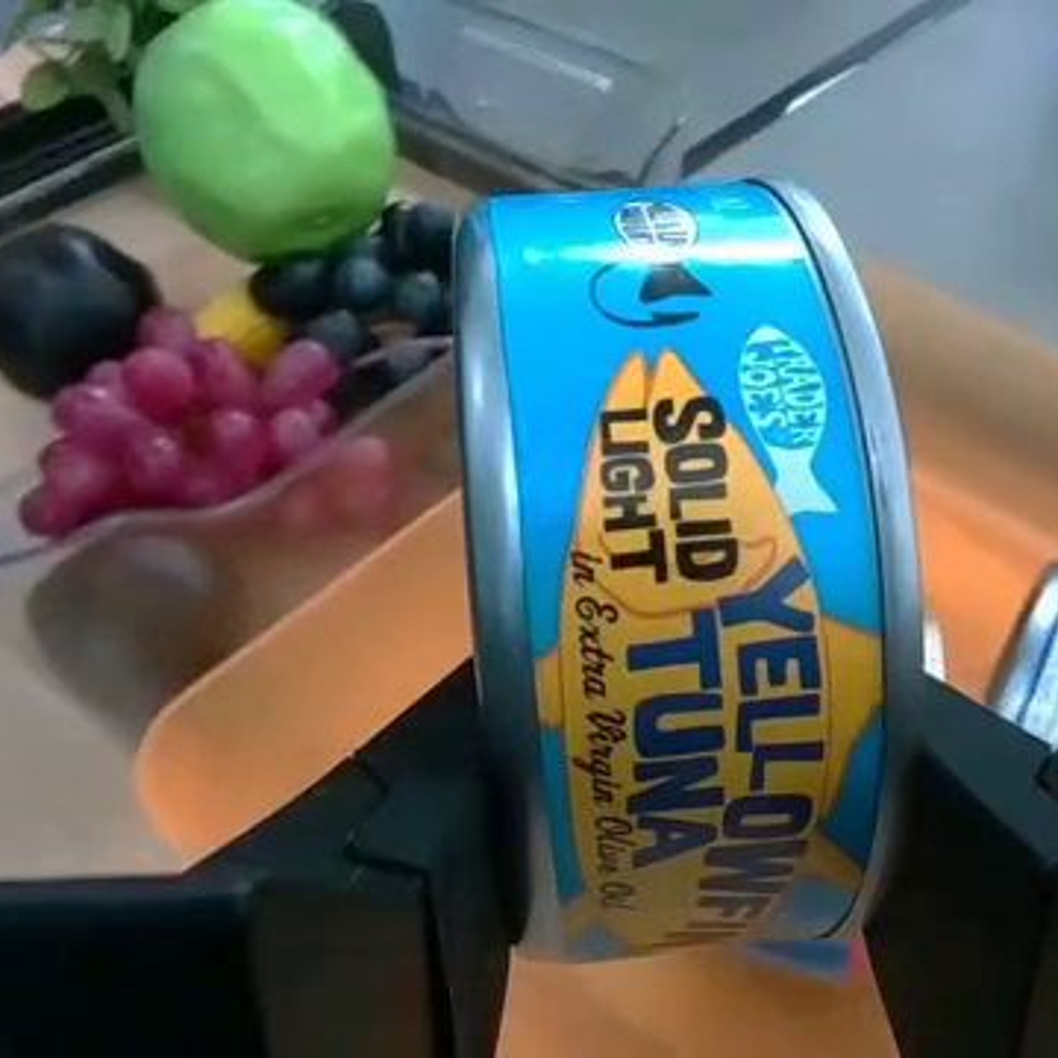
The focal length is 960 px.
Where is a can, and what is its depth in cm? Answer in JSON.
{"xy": [686, 498], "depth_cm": 7.4}
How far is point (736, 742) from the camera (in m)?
0.075
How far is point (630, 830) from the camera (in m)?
0.078
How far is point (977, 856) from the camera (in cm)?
6.8
